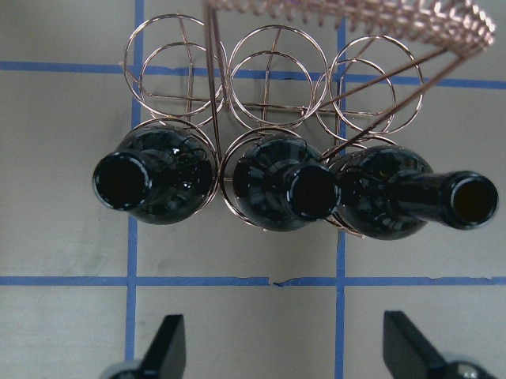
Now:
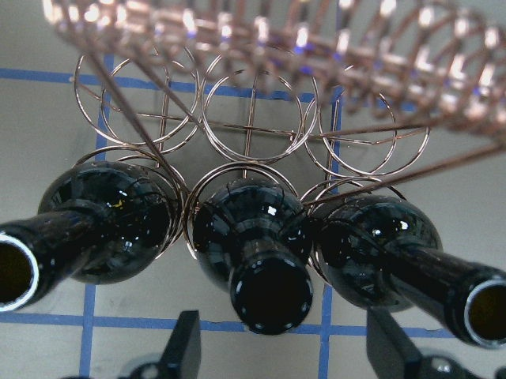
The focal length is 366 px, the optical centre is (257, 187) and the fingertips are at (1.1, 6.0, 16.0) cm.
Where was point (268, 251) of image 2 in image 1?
[304, 164]
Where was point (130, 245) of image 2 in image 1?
[185, 190]
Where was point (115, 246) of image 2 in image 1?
[174, 190]
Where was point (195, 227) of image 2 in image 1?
[234, 178]
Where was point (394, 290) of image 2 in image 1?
[401, 213]
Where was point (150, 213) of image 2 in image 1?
[200, 165]
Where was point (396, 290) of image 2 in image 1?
[403, 211]
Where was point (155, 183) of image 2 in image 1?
[200, 142]
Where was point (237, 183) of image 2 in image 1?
[267, 140]
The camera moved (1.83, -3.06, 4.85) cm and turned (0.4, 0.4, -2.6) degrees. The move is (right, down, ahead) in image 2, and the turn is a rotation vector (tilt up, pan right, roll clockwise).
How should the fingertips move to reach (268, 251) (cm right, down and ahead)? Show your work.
In image 1: (304, 164)
Lens distortion: small
Corrected for the turn = (304, 164) rotated by (-0.4, -0.4, 2.6) degrees = (302, 169)
Parallax in y = 169 − 251 = -82 px
Pixels from centre = 169 − 187 = -18 px
Depth = (focal length × move down − pixels from centre × move ahead) ÷ parallax = (366 × (-3.06) − (-18) × 4.85) ÷ (-82) = (-1119.96 − (-87.3)) ÷ (-82) = -1032.66 ÷ (-82) = 12.6 cm
Right of the camera = (x − centre x) × depth ÷ focal length = (268 − 257) × 12.6 ÷ 366 = 0.4 cm
Down from the camera = (y − centre y) × depth ÷ focal length = (251 − 187) × 12.6 ÷ 366 = 2.2 cm
From the fingertips = (right, down, depth) − fingertips = (0.4, 2.2, 12.6) − (1.1, 6.0, 16.0) = (-0.7, -3.8, -3.4) cm
Is that point where the fingertips would close? no
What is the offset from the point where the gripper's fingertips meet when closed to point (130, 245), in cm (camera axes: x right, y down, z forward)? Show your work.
In image 1: (185, 190)
Lens distortion: small
Corrected for the turn = (185, 190) rotated by (-0.4, -0.4, 2.6) degrees = (182, 189)
Parallax in y = 189 − 245 = -56 px
Pixels from centre = 189 − 187 = 2 px
Depth = (focal length × move down − pixels from centre × move ahead) ÷ parallax = (366 × (-3.06) − 2 × 4.85) ÷ (-56) = (-1119.96 − 9.7) ÷ (-56) = -1129.66 ÷ (-56) = 20.2 cm
Right of the camera = (x − centre x) × depth ÷ focal length = (130 − 257) × 20.2 ÷ 366 = -7.0 cm
Down from the camera = (y − centre y) × depth ÷ focal length = (245 − 187) × 20.2 ÷ 366 = 3.2 cm
From the fingertips = (right, down, depth) − fingertips = (-7.0, 3.2, 20.2) − (1.1, 6.0, 16.0) = (-8.1, -2.8, 4.2) cm
Is that point where the fingertips would close? no
